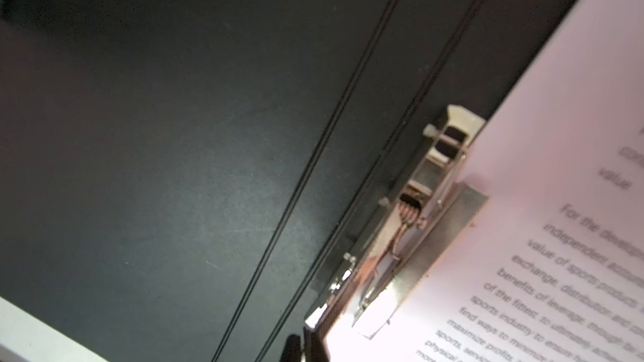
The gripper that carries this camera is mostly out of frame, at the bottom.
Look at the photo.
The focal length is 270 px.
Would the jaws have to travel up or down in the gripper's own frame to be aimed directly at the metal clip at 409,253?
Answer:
up
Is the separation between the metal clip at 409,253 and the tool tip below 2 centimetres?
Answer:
no
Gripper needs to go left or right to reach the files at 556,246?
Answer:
right
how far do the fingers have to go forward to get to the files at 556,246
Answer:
1 centimetre
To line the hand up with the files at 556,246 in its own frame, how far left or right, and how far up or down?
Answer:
8.5 centimetres right; 3.3 centimetres up
